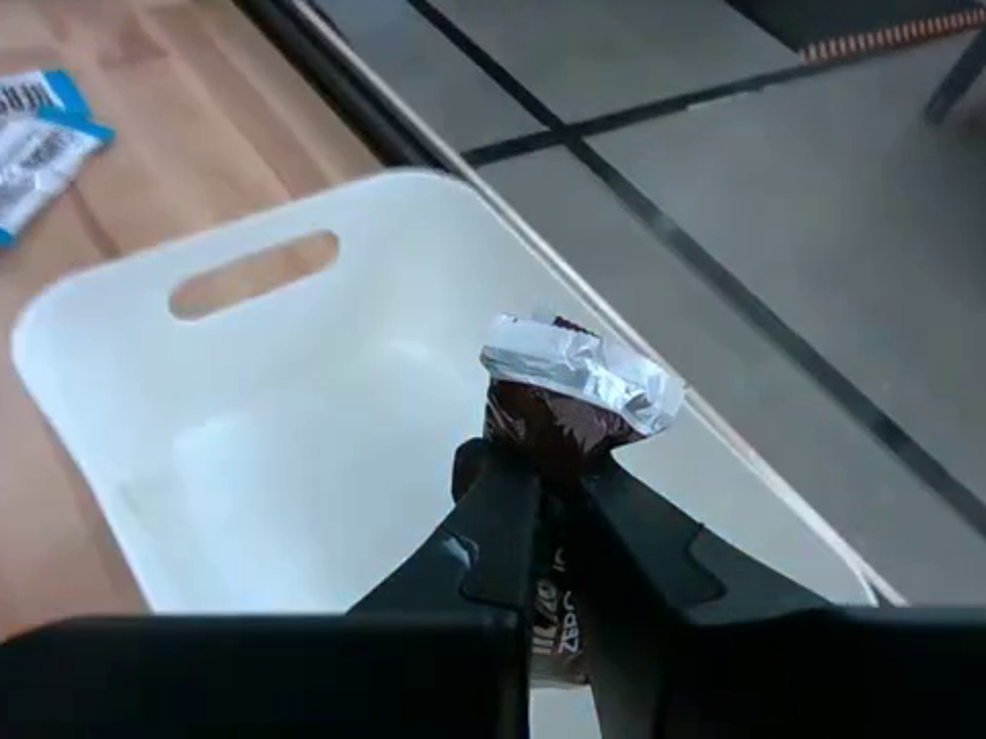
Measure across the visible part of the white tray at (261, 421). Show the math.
True size ≈ 14.1 cm
Edge pixels: (99, 503), (546, 250)
Apparent size = √((546 - 99)² + (503 - 250)²) = 514 px
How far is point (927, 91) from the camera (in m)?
2.550
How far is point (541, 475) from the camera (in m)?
0.095
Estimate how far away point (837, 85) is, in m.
2.441
